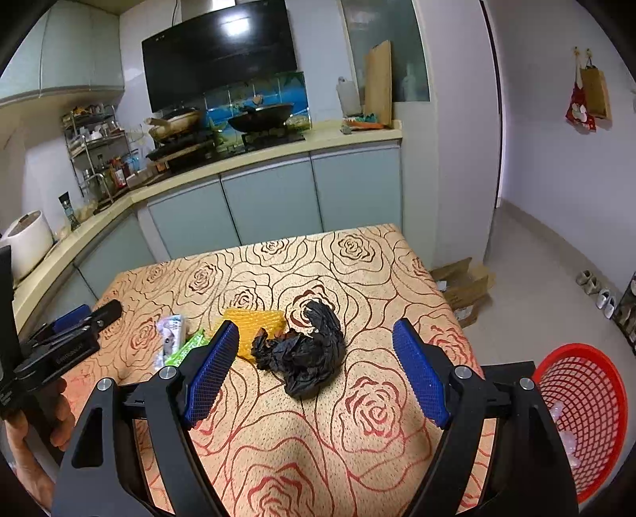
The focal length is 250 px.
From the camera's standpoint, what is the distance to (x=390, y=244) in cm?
38.3

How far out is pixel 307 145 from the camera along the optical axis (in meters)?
0.860

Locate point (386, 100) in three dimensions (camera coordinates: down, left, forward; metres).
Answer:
(-0.650, -0.286, 0.808)

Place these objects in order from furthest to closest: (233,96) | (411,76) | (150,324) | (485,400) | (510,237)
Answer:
(510,237)
(233,96)
(411,76)
(150,324)
(485,400)

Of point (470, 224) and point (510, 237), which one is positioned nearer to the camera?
point (470, 224)

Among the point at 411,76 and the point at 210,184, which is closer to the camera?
the point at 411,76

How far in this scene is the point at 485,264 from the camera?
1252 mm

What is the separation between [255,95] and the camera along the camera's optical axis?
1.138 metres

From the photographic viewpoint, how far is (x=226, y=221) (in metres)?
0.966

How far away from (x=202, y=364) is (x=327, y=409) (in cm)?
15.2

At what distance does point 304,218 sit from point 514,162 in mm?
1950

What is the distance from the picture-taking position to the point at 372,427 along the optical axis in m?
0.167

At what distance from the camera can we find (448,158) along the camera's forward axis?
0.679 meters

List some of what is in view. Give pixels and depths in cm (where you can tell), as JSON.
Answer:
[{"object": "crumpled black bag", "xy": [305, 357], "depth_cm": 18.0}, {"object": "table", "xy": [357, 254], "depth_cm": 37.6}, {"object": "red mesh basket", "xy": [588, 401]}]

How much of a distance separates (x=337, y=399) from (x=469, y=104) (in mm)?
898

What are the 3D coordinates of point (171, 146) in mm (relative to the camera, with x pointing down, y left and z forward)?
(-511, 641, 863)

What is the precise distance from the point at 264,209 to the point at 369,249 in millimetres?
682

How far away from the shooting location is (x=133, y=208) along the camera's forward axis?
839mm
